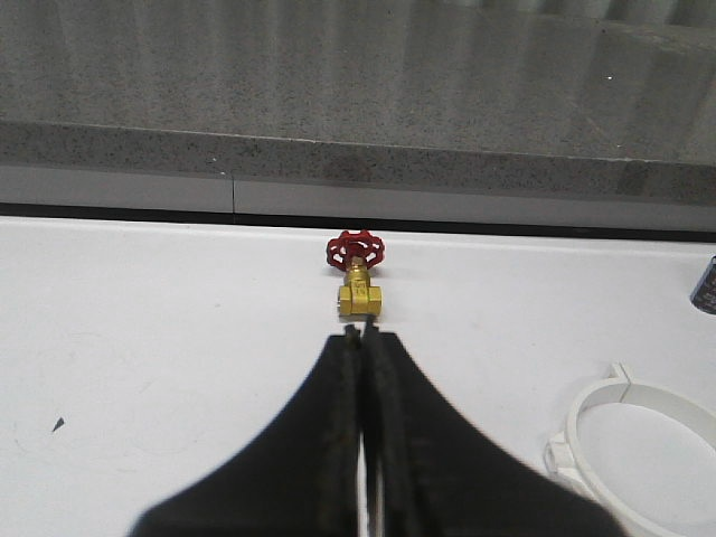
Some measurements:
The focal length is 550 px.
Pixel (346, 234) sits 47.7 cm from the camera.
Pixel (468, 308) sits 47.9 cm from the camera.
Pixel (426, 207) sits 55.8 cm from the camera.
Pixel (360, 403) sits 10.9 cm from the camera.
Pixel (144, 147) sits 48.8 cm from the camera.
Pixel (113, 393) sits 37.4 cm from the camera.
